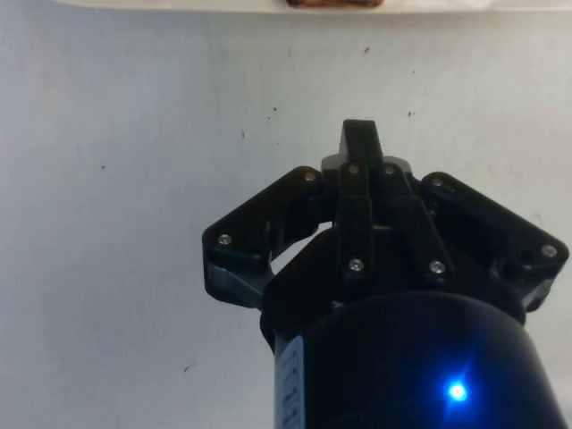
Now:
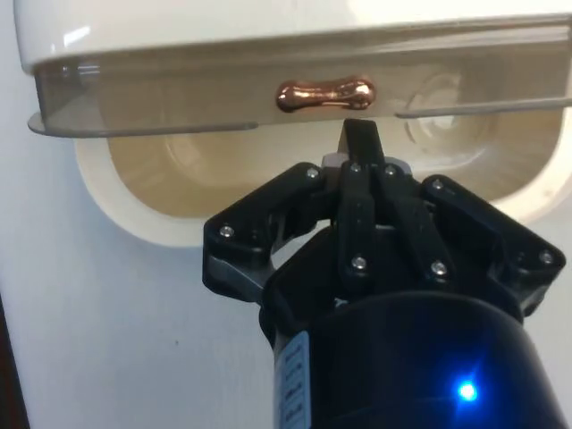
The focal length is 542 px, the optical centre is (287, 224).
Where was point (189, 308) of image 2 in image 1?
[114, 128]
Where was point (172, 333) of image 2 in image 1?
[94, 160]
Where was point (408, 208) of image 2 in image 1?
moved
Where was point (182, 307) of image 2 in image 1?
[105, 126]
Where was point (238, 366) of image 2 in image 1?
[180, 203]
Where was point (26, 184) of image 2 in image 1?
out of view
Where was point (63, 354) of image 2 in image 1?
out of view
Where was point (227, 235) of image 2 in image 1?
moved
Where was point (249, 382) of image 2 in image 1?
[195, 223]
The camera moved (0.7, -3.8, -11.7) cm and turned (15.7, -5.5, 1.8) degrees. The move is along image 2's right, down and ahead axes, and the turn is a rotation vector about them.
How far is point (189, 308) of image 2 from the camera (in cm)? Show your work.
In image 1: (114, 128)
Lens distortion: small
With the camera's turn undone = (114, 128) rotated by (-15.7, 5.5, -1.8) degrees = (171, 283)
Disparity in y = 283 − 308 = -25 px
Pixels from centre = 283 − 224 = 59 px
Depth = (focal length × move down − pixels from centre × move ahead) ÷ disparity = (542 × (-3.8) − 59 × (-11.7)) ÷ (-25) = (-2059.6 − (-690.3)) ÷ (-25) = -1369.3 ÷ (-25) = 54.8 cm
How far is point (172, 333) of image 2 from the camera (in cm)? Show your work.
In image 1: (94, 160)
Lens distortion: small
With the camera's turn undone = (94, 160) rotated by (-15.7, 5.5, -1.8) degrees = (150, 314)
Disparity in x = 150 − 172 = -22 px
Pixels from centre = 150 − 287 = -137 px
Depth = (focal length × move right − pixels from centre × move ahead) ÷ disparity = (542 × 0.7 − (-137) × (-11.7)) ÷ (-22) = (379.4 − 1602.9) ÷ (-22) = -1223.5 ÷ (-22) = 55.6 cm
